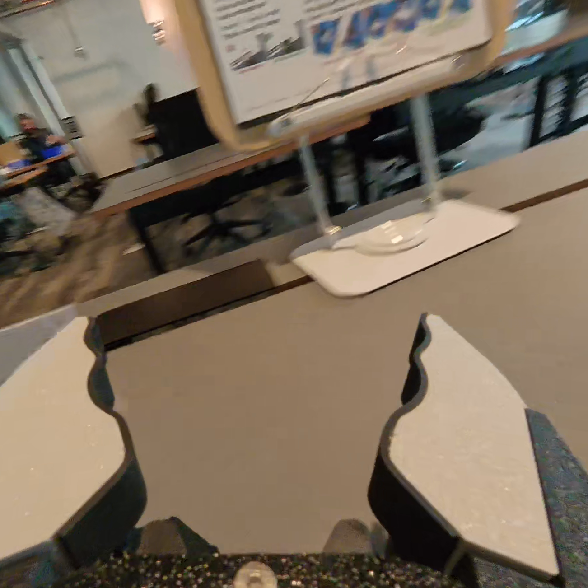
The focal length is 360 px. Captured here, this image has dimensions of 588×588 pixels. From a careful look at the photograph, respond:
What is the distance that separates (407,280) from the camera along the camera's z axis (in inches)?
15.61

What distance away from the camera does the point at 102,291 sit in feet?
8.665

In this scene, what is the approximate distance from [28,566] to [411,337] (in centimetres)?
30.5

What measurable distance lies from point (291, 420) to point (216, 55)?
0.371 metres

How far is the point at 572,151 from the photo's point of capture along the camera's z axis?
591 millimetres

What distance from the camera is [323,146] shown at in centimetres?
166.9

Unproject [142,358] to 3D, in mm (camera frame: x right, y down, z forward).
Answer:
(-169, 73, 379)

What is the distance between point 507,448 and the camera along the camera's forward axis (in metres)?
0.074

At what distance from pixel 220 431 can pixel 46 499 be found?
22.7 centimetres

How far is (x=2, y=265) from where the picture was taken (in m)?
3.952

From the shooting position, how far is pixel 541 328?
0.974 feet

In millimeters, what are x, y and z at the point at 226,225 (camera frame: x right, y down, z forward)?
(-498, -462, 2632)

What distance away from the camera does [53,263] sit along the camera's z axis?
3.574 metres

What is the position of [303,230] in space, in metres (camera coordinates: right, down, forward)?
(0.010, -0.093, 0.586)

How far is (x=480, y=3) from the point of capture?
0.441m
